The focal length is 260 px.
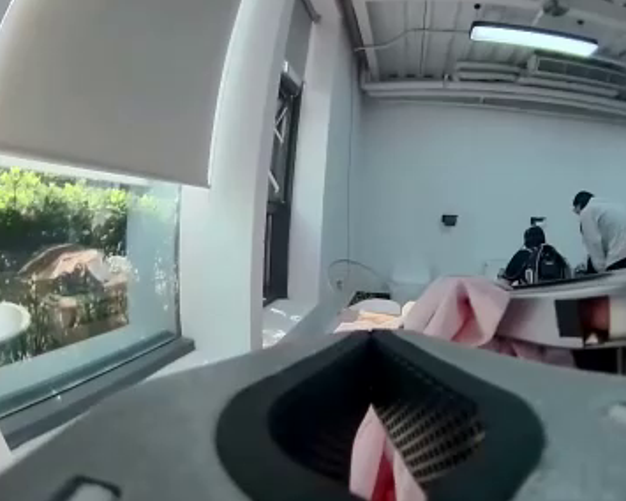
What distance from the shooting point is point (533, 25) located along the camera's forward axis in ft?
3.895

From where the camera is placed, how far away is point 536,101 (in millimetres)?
2101

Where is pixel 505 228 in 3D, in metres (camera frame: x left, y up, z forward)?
(-2.337, 0.200, 2.729)

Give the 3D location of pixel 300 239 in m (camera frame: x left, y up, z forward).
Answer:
(0.088, 0.078, 1.883)

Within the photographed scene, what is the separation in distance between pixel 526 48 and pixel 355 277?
326.7cm

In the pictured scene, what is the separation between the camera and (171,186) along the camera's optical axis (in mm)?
1099

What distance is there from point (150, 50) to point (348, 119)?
1.953 m

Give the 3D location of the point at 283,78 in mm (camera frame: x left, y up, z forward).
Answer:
(242, 1118, 1558)

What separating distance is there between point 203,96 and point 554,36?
8.496 ft

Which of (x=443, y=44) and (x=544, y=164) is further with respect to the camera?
(x=544, y=164)

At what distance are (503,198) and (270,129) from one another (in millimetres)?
3017

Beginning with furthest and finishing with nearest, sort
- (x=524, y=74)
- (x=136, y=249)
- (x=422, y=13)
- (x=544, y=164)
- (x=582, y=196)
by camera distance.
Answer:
(x=544, y=164) > (x=524, y=74) > (x=422, y=13) > (x=582, y=196) > (x=136, y=249)

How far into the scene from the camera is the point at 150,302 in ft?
3.530

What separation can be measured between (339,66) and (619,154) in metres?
4.023

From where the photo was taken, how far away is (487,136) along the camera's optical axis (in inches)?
104.49

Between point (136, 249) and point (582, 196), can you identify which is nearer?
point (136, 249)

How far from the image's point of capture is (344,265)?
8.642 ft

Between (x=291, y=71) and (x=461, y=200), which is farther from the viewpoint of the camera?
(x=461, y=200)

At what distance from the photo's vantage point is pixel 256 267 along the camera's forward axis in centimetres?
106.2

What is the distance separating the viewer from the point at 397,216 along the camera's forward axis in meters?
3.142

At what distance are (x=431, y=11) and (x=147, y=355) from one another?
121.76 inches

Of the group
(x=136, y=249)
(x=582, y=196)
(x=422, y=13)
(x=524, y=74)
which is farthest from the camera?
(x=524, y=74)

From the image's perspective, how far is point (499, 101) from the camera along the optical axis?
97.87 inches
